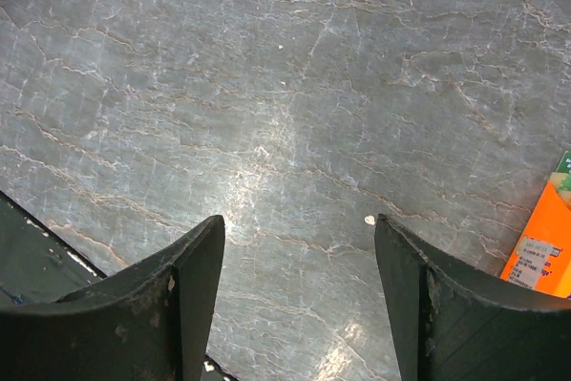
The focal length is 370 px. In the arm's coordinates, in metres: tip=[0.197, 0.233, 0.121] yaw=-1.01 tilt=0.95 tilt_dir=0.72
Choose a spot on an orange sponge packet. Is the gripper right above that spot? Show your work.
Orange sponge packet: pixel (563, 246)
Spot straight below the gripper: (332, 214)
Offset right in the image ≈ 0.117 m
Offset up in the image ≈ -0.012 m
Image right, in the arm's axes = (cos(yaw), sin(yaw)) = (cos(-1.01), sin(-1.01)) = (0.532, -0.847)
Image up, in the arm's axes = (-sin(yaw), cos(yaw)) = (0.847, 0.532)
Move = offset right × image right + offset up × image up = 0.117 × (0.532, -0.847) + (-0.012) × (0.847, 0.532) = (0.052, -0.105) m
New position = tip + move = (0.197, 0.233) + (0.052, -0.105) = (0.249, 0.128) m
Distance to move = √(0.052² + (-0.105)²) = 0.117 m
Lined up (within 0.02 m)? 0.117 ≥ 0.02, so no
